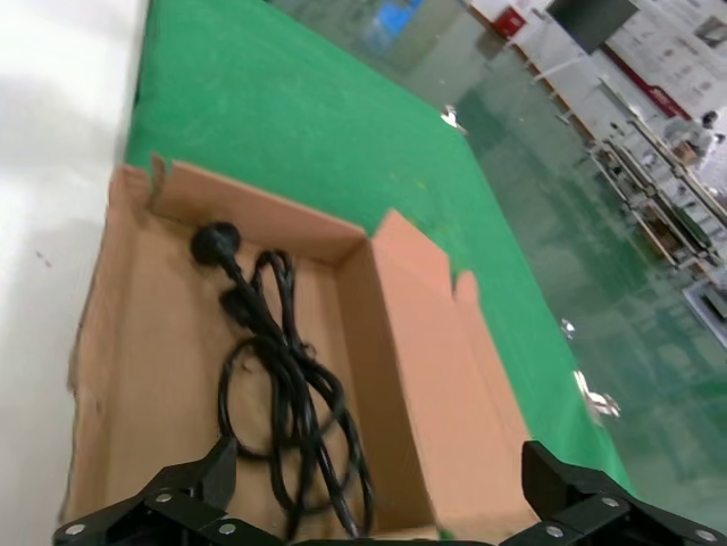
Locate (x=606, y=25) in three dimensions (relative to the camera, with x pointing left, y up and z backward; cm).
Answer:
(-314.9, 326.1, -576.0)

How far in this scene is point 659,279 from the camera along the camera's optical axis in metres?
4.796

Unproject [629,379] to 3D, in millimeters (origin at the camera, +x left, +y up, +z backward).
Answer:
(-1705, -674, -2845)

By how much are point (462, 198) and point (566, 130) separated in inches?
262.81

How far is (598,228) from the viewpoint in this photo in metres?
4.545

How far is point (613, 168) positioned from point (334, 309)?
21.173ft

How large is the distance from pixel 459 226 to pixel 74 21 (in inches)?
20.89

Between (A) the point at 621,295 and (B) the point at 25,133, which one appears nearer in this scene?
(B) the point at 25,133

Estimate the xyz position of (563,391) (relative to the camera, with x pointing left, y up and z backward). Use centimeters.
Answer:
(-25.9, -15.2, -57.7)

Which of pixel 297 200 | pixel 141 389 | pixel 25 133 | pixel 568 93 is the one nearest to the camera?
pixel 141 389

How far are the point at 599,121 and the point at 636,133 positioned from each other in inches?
23.12

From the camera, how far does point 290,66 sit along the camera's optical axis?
2.103ft

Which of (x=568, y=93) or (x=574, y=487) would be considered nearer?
(x=574, y=487)

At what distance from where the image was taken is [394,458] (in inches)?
12.51

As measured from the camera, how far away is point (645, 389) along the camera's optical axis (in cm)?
289.9

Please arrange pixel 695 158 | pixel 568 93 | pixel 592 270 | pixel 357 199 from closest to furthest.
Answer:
1. pixel 357 199
2. pixel 592 270
3. pixel 695 158
4. pixel 568 93

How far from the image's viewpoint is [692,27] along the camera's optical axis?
17.408ft

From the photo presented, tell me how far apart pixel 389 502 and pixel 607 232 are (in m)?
5.087

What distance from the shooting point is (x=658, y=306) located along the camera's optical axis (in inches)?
165.25

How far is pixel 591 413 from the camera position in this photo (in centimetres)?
58.1

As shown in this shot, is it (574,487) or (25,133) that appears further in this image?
(25,133)

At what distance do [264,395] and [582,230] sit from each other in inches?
171.76

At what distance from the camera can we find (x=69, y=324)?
274mm
